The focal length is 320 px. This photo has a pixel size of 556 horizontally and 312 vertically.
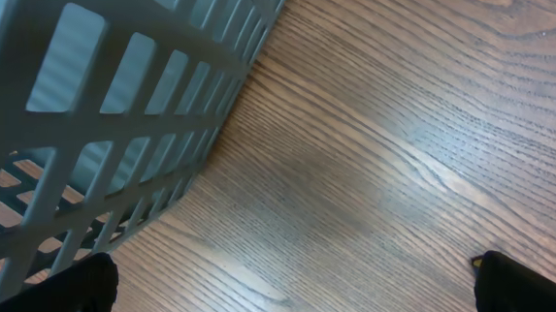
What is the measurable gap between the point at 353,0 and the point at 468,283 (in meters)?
0.23

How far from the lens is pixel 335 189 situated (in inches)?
9.81

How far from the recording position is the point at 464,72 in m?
0.22

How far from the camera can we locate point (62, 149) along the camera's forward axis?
9.0 centimetres

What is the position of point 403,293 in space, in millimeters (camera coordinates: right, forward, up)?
(99, 244, -109)

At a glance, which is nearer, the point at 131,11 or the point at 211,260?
the point at 131,11

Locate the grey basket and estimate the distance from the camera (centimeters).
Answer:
(89, 111), 9.1 centimeters

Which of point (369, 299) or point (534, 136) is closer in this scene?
point (534, 136)

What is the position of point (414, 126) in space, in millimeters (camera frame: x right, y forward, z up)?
(102, 233, 22)

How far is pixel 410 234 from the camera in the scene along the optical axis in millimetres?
240

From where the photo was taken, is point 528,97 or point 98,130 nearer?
point 98,130

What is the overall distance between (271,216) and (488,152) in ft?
0.56

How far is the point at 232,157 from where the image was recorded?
26.5 cm

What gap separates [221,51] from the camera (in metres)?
0.15

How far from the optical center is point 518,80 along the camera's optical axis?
0.22 m

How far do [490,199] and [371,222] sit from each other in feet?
0.29

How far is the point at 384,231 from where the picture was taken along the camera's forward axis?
24.4 cm

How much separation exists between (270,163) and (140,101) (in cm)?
15.5
